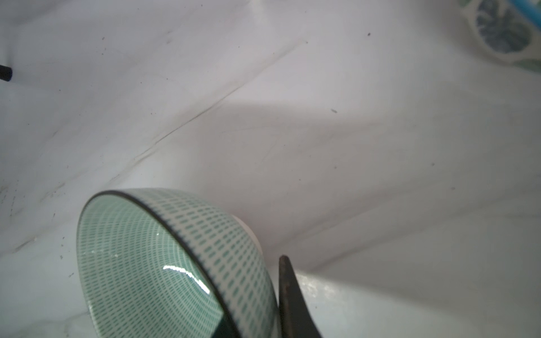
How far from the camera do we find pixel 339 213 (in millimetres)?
116

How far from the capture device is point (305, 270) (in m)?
0.12

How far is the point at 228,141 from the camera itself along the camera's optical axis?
0.14m

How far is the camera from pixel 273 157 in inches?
5.04

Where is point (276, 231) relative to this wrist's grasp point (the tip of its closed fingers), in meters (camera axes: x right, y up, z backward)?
(0.010, 0.006, -0.033)

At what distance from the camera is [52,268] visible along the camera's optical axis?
19.3 centimetres

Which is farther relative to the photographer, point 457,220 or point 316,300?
point 316,300

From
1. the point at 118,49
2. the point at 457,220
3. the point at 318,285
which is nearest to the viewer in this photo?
the point at 457,220

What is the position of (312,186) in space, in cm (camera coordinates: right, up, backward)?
(3.1, -1.5, -12.0)

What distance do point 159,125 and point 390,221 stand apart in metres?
0.18

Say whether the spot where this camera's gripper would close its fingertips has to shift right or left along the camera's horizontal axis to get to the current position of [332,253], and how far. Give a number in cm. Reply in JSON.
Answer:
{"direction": "right", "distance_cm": 4.4}

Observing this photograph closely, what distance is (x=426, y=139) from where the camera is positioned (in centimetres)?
10.3

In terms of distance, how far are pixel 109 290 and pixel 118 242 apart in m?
0.03

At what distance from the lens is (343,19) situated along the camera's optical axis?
117 millimetres

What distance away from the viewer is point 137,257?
4.42 inches

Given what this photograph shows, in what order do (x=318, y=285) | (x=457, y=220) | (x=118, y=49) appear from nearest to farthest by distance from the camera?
(x=457, y=220) → (x=318, y=285) → (x=118, y=49)

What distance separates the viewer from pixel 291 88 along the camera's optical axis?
12.5cm

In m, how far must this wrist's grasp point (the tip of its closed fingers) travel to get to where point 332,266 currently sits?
0.05

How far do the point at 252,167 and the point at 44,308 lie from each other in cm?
26.7

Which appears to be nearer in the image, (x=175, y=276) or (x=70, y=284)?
(x=175, y=276)

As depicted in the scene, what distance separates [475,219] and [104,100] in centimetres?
28.2

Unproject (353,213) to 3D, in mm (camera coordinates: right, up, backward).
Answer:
(54, -30, -114)

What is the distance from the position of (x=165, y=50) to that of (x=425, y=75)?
184 mm

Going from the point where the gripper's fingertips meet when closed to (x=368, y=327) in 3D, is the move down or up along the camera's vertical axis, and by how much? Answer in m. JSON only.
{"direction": "down", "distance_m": 0.041}

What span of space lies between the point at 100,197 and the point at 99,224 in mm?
25

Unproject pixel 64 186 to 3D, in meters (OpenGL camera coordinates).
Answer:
(-0.201, -0.025, -0.191)

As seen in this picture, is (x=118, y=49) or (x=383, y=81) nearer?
(x=383, y=81)
